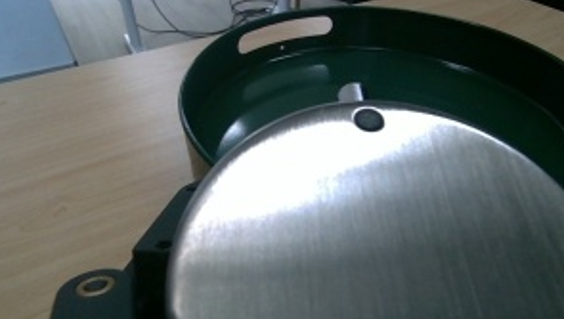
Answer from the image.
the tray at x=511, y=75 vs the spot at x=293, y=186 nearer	the spot at x=293, y=186
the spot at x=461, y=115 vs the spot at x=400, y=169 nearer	the spot at x=400, y=169
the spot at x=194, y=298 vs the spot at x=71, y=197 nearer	the spot at x=194, y=298
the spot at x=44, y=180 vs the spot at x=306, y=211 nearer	the spot at x=306, y=211
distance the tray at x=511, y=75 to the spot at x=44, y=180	15.6 inches
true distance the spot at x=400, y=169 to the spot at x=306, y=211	0.7 inches
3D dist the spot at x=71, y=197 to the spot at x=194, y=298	9.9 inches
